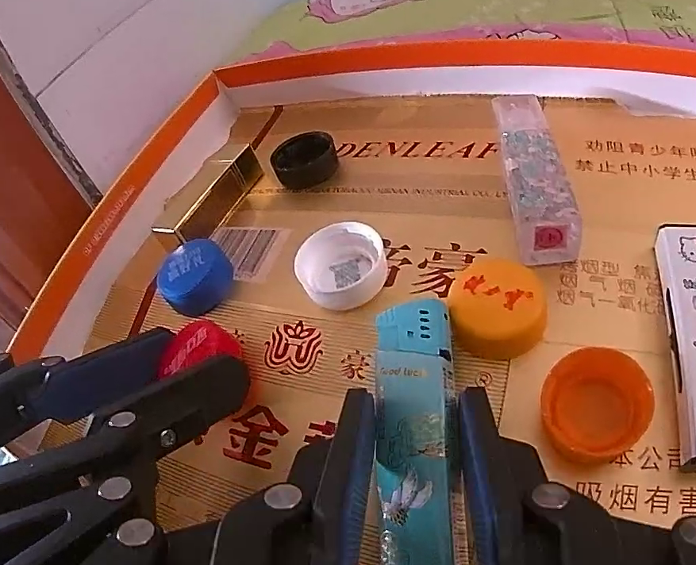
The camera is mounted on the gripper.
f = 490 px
further back: the point at x=65, y=320 or the point at x=107, y=156: The point at x=107, y=156.
d(the point at x=107, y=156, the point at x=65, y=320): 16 cm.
3D distance between the point at x=418, y=413 and the point at x=136, y=350: 10 cm.
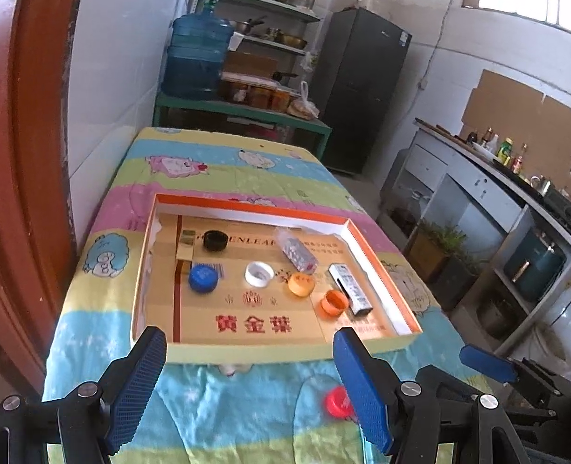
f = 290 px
further back: the point at x=113, y=69 or the point at x=478, y=234: The point at x=478, y=234.
d(the point at x=264, y=248, the point at x=479, y=205): 162 cm.
3D distance between the point at x=384, y=251 and the point at x=113, y=69: 54 cm.
